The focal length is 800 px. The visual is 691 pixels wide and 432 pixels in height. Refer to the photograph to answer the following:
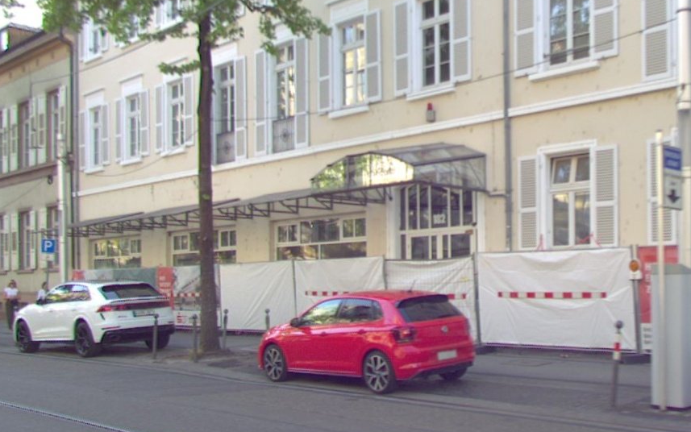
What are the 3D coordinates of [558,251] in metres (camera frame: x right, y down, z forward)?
(4.28, 0.67, 15.75)

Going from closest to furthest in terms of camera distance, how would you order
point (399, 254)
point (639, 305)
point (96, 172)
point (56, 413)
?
point (56, 413)
point (639, 305)
point (399, 254)
point (96, 172)

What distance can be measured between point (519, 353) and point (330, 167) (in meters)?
7.53

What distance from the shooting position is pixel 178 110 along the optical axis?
1067 inches

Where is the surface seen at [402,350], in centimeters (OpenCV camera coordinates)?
(82, 184, 1123)

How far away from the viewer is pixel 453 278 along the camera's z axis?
16.4 meters

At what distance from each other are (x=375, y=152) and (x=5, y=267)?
2338cm

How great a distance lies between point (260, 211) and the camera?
910 inches

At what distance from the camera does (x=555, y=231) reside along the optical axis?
1611 cm

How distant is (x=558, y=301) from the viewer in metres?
14.4

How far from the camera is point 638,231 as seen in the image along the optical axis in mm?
14246

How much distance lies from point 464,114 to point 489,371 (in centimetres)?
628

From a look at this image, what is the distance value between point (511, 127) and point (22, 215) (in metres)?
25.7

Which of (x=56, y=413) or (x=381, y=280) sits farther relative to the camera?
(x=381, y=280)

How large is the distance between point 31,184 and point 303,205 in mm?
18141

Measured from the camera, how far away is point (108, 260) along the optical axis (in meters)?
30.5

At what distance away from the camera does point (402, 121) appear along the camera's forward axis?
1905cm

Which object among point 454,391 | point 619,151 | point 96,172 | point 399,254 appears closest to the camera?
point 454,391

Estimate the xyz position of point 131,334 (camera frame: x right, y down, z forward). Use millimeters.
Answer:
(-4752, 2625, 18668)

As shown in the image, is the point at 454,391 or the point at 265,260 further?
the point at 265,260

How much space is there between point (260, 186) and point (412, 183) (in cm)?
575

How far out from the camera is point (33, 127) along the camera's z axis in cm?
3524

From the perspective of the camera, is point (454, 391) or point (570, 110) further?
point (570, 110)
